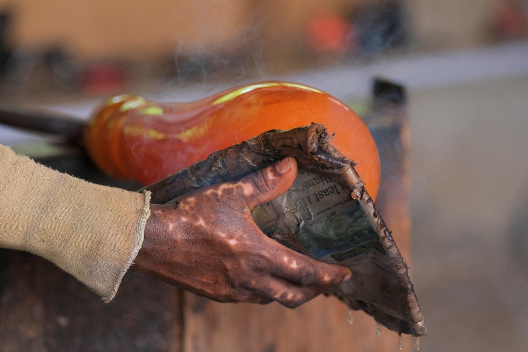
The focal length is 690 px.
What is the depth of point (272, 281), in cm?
60.5
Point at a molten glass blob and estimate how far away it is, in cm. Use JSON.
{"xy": [217, 128], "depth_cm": 62.2}
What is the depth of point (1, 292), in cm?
78.3
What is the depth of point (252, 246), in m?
0.57
